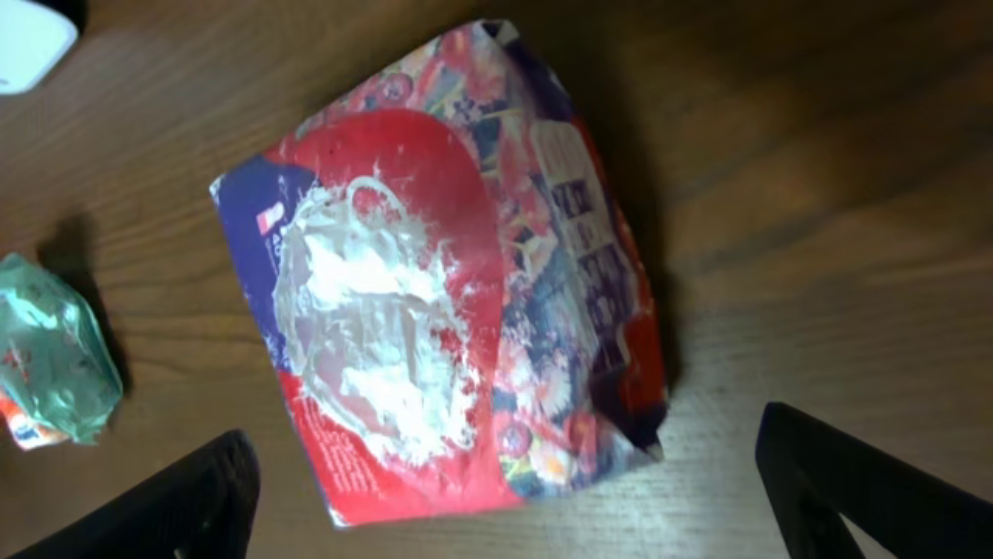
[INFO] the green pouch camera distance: 28.8 centimetres
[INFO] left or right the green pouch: Left
